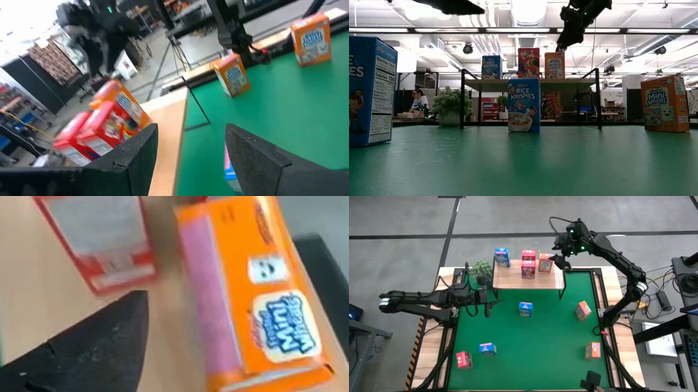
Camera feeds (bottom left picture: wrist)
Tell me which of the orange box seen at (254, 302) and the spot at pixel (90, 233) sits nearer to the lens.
The orange box seen at (254, 302)

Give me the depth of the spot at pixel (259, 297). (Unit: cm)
13.6 centimeters

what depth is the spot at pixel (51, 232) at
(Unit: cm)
29.3 centimeters

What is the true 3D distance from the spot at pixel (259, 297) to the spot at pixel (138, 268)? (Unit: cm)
12.3 centimeters

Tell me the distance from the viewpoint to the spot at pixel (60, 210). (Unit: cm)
17.4 centimeters

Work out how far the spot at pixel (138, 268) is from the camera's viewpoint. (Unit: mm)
247 millimeters

